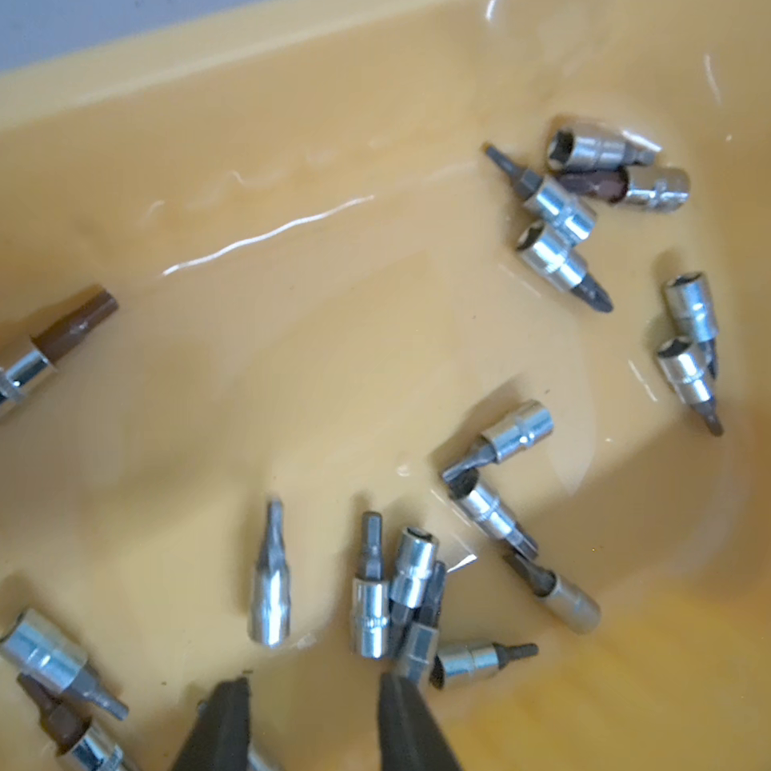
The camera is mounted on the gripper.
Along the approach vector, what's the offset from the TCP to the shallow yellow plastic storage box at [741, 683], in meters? 0.029 metres
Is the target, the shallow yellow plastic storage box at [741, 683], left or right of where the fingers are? right
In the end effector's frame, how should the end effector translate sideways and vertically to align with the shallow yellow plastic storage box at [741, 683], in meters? 0.108 metres to the right / 0.032 metres down
